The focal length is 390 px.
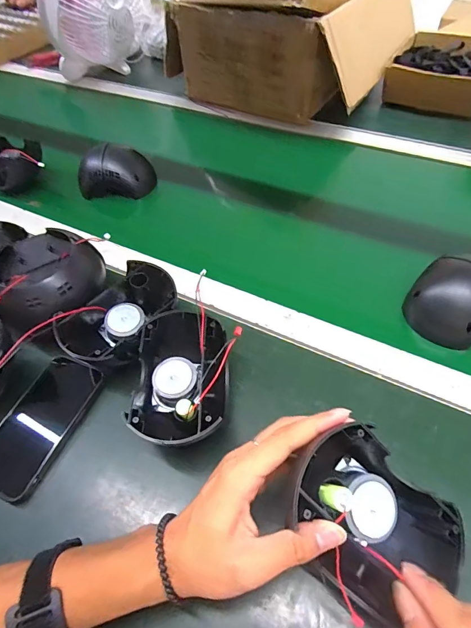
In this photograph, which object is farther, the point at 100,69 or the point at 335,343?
the point at 100,69

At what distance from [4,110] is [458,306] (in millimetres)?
1327

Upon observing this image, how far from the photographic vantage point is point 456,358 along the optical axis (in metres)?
0.93

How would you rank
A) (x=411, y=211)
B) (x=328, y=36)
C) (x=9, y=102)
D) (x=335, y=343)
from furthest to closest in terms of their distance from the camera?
(x=9, y=102) > (x=411, y=211) > (x=328, y=36) > (x=335, y=343)

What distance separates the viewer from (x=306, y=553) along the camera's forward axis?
0.24 m

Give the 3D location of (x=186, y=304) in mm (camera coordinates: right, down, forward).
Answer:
(-55, -11, 443)

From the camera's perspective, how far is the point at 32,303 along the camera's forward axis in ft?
1.37

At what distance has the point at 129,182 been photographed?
643 millimetres

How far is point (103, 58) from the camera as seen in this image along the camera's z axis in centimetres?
96.1

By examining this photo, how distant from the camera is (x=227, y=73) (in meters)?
0.79

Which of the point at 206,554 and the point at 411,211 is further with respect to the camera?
the point at 411,211

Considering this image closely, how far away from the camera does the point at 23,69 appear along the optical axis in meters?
1.05

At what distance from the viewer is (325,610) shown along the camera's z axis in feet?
1.01

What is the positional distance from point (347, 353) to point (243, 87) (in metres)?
0.63

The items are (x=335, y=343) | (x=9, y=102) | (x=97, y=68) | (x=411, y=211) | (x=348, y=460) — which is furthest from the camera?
(x=9, y=102)

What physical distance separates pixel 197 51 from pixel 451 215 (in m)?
0.62

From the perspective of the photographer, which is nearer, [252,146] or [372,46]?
[372,46]

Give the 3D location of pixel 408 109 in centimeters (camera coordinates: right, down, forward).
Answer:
(34.8, -41.1, 78.5)

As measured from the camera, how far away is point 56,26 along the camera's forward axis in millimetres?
874

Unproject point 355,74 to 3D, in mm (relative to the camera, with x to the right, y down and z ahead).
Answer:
(218, -434, 709)

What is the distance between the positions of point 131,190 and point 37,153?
0.19 meters

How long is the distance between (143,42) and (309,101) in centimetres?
53.3

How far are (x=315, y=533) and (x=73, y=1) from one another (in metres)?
1.09
